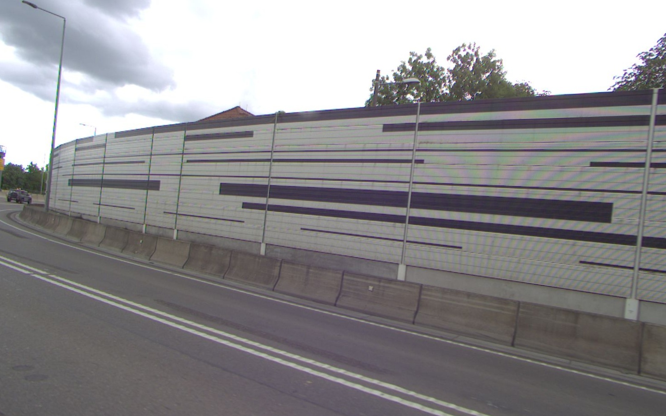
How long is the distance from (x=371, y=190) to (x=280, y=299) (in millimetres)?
3741

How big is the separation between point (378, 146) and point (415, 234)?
2553 millimetres

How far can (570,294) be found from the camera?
909 centimetres

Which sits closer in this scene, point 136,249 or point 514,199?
point 514,199

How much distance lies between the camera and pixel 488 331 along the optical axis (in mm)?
8428

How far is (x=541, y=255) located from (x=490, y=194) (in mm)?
1740

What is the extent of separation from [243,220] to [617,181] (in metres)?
10.7

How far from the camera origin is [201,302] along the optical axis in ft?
28.6

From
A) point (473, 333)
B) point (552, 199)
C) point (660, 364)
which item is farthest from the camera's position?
point (552, 199)

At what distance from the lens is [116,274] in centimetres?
1100

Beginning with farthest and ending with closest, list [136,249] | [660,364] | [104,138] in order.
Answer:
1. [104,138]
2. [136,249]
3. [660,364]

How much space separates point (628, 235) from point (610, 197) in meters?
0.81

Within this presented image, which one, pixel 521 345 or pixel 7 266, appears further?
pixel 7 266

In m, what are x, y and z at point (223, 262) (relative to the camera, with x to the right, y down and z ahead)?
(-3.20, 1.57, 13.11)

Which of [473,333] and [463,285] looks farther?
[463,285]

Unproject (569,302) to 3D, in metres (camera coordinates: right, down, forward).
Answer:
(4.99, 1.92, 9.10)

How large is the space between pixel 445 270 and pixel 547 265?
230 centimetres

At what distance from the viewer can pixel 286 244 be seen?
44.7 feet

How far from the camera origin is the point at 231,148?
15.7 metres

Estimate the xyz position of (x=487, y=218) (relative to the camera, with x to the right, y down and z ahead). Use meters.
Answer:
(3.59, 0.23, 10.20)

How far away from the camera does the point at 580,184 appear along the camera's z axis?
917 cm

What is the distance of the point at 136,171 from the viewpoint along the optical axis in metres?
20.0

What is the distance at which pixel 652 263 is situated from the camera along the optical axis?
8342mm
